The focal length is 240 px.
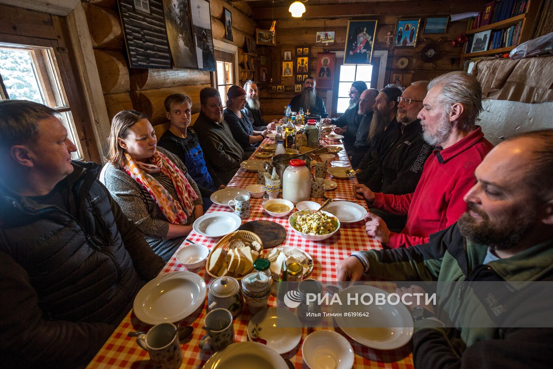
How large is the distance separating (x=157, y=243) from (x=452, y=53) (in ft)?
24.3

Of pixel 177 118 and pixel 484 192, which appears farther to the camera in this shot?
pixel 177 118

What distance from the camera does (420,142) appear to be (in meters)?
2.12

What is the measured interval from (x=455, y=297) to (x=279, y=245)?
78 cm

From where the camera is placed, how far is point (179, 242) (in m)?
1.71

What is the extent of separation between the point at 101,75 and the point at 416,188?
2.63 metres

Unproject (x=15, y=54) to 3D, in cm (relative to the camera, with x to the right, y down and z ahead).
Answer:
(-158, -78, 144)

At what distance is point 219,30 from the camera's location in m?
4.20

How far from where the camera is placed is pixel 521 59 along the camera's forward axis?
309 cm

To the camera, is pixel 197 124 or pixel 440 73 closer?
pixel 197 124

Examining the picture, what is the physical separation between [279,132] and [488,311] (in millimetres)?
3188

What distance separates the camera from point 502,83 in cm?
339

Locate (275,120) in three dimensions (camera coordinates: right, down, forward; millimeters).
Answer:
(-21, -1331, 4992)

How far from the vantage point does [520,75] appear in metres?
3.08

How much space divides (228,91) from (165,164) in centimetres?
240

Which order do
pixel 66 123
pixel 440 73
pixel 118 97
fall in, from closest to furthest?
pixel 66 123
pixel 118 97
pixel 440 73

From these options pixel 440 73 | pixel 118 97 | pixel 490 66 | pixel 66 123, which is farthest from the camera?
pixel 440 73

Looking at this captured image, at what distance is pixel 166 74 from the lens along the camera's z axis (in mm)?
2799

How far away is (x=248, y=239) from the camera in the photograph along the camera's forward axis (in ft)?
4.02

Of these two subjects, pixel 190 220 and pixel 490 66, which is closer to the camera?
pixel 190 220

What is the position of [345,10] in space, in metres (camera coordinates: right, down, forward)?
(1.66, -4.17, 5.74)

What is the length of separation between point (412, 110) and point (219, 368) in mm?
2555

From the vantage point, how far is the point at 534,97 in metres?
2.85
